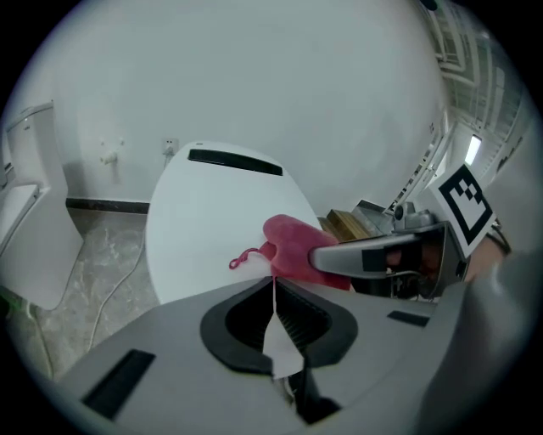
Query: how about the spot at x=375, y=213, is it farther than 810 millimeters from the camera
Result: yep
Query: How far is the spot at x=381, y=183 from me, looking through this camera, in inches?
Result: It's 45 inches away.
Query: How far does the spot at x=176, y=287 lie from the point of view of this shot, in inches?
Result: Close to 5 inches.
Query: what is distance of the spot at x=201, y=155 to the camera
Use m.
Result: Close to 0.30 meters.
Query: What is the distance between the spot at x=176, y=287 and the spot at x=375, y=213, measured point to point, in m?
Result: 1.98 meters or so.
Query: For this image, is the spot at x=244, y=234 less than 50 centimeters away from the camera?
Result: yep
